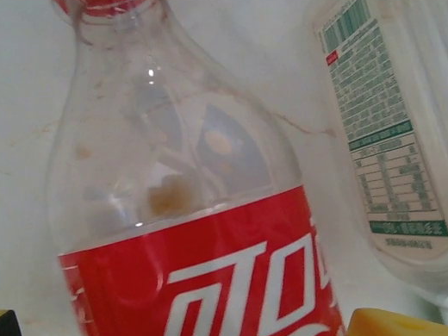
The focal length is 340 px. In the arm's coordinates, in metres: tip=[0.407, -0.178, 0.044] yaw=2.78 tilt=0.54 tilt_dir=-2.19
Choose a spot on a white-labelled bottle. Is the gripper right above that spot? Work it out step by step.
White-labelled bottle: pixel (392, 131)
Going straight down, the gripper lands at: (182, 326)
Offset right in the image: about 0.060 m
Offset up in the image: about 0.053 m
Image right, in the arm's axes = (cos(yaw), sin(yaw)) = (cos(2.78), sin(2.78)) = (-0.935, 0.354)
Image up, in the arm's axes = (-sin(yaw), cos(yaw)) = (-0.354, -0.935)
Move = offset right * image right + offset up * image up = 0.060 * (-0.935, 0.354) + 0.053 * (-0.354, -0.935) = (-0.075, -0.028) m
Goal = tip + move = (0.407, -0.178) + (-0.075, -0.028) = (0.332, -0.206) m
Distance to move = sqrt((-0.075)^2 + (-0.028)^2) = 0.080 m
Lined up (within 0.02 m)? 0.080 >= 0.02, so no
